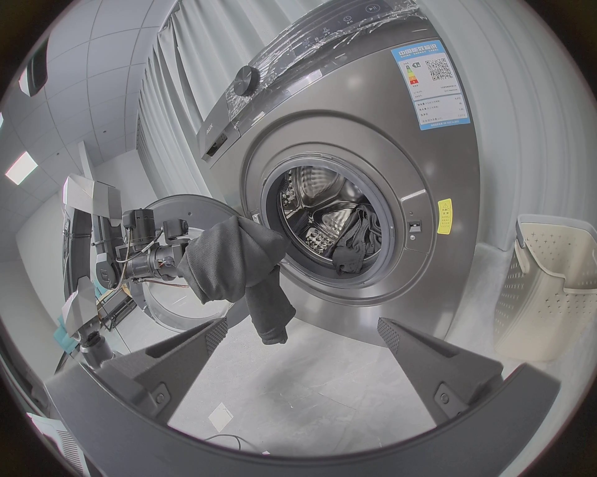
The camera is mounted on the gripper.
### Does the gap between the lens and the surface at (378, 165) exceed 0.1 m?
Yep

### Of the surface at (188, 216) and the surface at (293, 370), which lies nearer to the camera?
The surface at (188, 216)

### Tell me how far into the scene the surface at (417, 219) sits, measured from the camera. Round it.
0.21 m

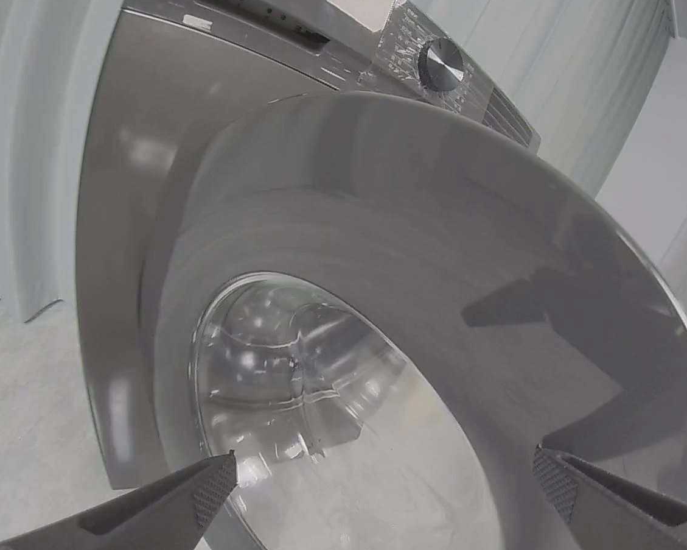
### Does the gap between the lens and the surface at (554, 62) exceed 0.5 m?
Yep

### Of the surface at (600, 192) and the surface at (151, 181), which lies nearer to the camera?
The surface at (151, 181)

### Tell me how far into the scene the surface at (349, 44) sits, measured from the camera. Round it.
0.25 m

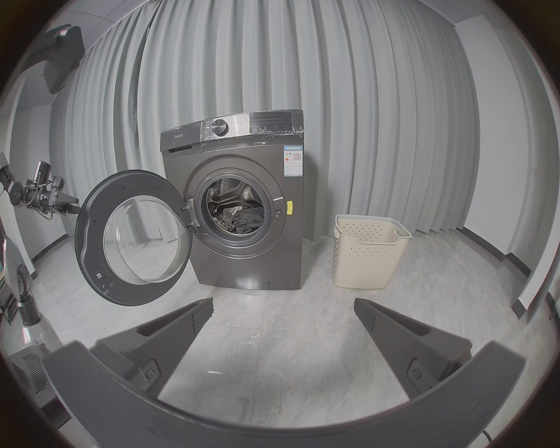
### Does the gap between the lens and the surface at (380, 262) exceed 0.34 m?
Yep

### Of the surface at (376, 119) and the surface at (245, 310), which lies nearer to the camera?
The surface at (245, 310)

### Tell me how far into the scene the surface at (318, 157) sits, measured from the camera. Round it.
0.98 m

